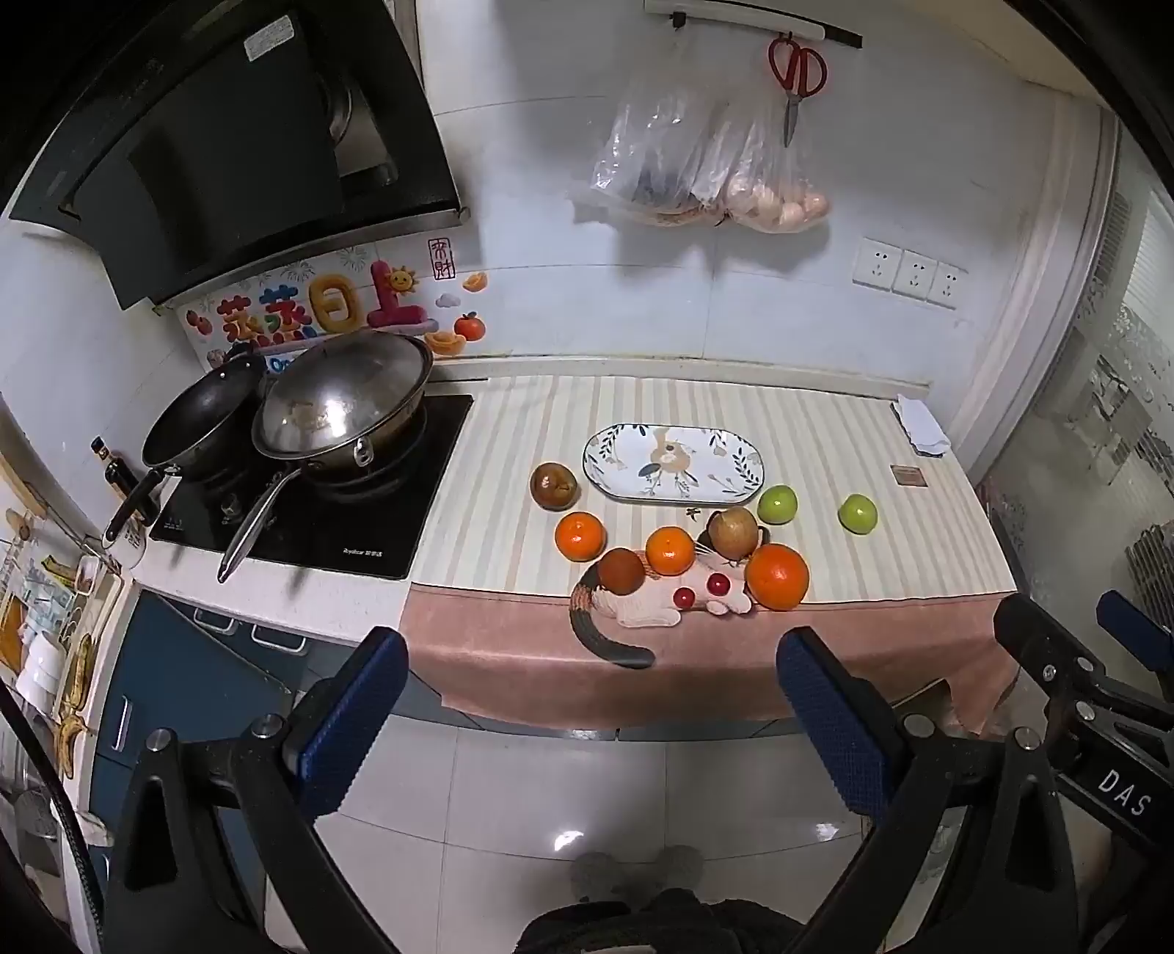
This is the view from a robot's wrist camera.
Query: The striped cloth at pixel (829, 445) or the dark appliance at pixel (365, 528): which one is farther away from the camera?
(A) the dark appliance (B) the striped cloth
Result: B
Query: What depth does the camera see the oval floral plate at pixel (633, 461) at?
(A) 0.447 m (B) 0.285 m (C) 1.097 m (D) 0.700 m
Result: D
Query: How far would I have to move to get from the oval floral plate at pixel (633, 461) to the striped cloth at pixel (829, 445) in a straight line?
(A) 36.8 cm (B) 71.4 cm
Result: A
